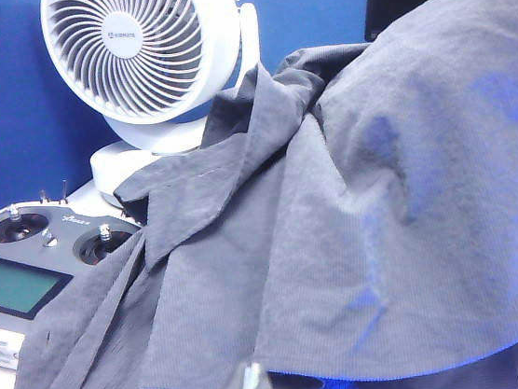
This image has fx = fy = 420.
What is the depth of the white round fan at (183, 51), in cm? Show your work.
Physical span ≈ 22.1 cm
Endpoints: (74, 91), (257, 25)
Span in pixels = √((257 - 74)² + (91 - 25)²) = 195 px
Distance from the camera = focal length · physical span / span in pixels = 420 · 22.1 / 195 = 47.6 cm
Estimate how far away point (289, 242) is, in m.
0.244
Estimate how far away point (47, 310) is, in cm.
26.0
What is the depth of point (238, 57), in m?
0.509
